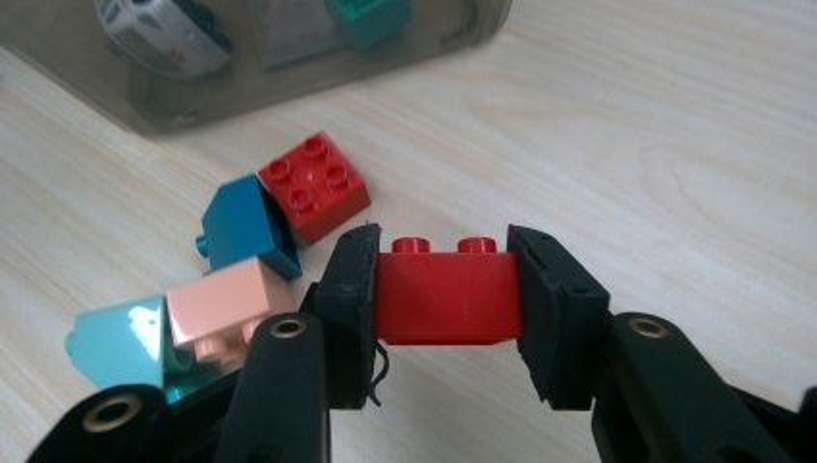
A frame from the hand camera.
**Ignore everything else; how wide is the red rectangular plastic building brick at [311, 178]?**
Around 3.0 centimeters.

**What's the camera's distance to the red rectangular plastic building brick at [311, 178]?**
Around 16.2 centimeters.

